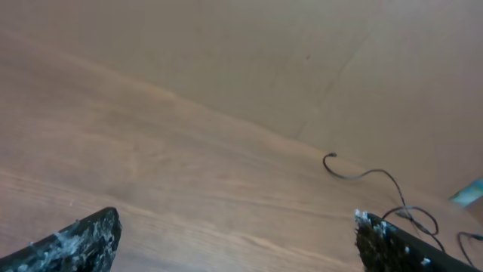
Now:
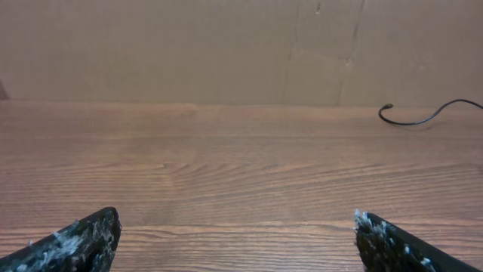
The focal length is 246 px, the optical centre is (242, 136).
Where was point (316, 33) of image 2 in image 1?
[299, 77]
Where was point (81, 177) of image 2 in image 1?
[56, 134]
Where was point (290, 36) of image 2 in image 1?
[278, 71]
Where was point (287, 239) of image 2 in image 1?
[215, 241]
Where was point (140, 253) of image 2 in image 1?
hidden
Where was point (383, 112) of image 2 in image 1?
[326, 158]
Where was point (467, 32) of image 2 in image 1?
[406, 121]
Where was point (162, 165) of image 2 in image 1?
[132, 147]
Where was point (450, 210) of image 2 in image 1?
[336, 252]
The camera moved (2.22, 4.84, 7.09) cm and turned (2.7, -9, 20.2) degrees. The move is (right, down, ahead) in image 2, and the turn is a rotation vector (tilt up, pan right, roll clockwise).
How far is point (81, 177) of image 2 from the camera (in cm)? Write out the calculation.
Same point in image 1: (56, 134)
Lens distortion: small
Without the rotation = (56, 134) rotated by (-2.7, 9, -20.2) degrees = (120, 197)
Shift in x = 120 - 81 = 39 px
Pixels from centre = 120 - 242 = -122 px
Depth = (focal length * move right - pixels from centre * move ahead) / shift = (246 * 2.22 - (-122) * 7.09) / 39 = (546.12 - (-864.98)) / 39 = 1411.1 / 39 = 36.2 cm
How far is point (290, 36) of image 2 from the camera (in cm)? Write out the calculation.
Same point in image 1: (278, 71)
Lens distortion: small
Without the rotation = (278, 71) rotated by (-2.7, 9, -20.2) degrees = (294, 66)
Shift in y = 66 - 36 = 30 px
Pixels from centre = 66 - 136 = -70 px
Depth = (focal length * move down - pixels from centre * move ahead) / shift = (246 * 4.84 - (-70) * 7.09) / 30 = (1190.64 - (-496.3)) / 30 = 1686.94 / 30 = 56.2 cm
